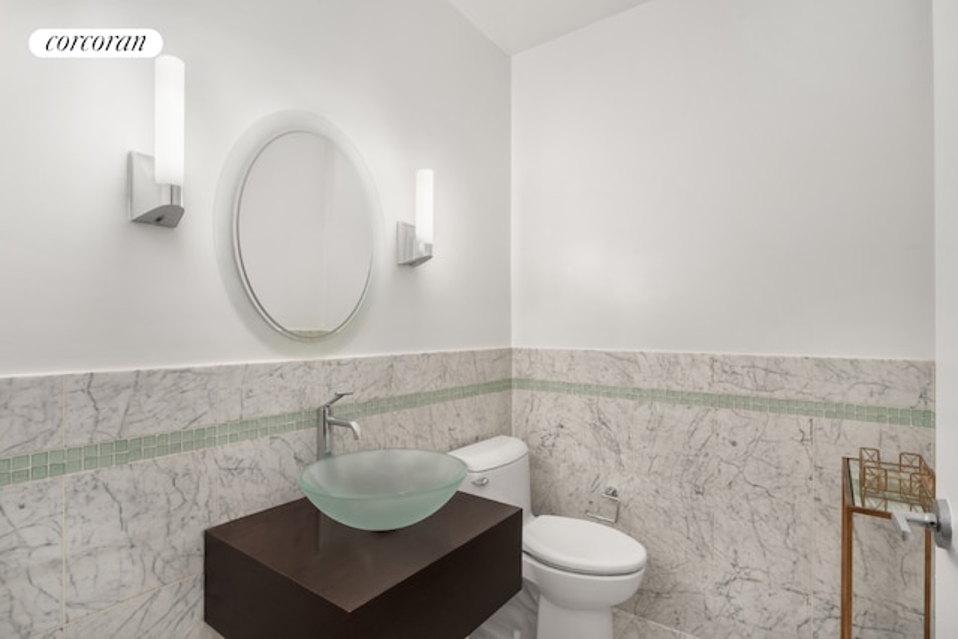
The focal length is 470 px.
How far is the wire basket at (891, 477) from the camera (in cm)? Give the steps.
Opposite edges: (859, 479), (934, 479)
Real span ≈ 22.0 cm
Apparent span = 934 − 859 = 75 px
Depth = focal length × real span ÷ apparent span = 470 × 22.0 ÷ 75 = 137.9 cm
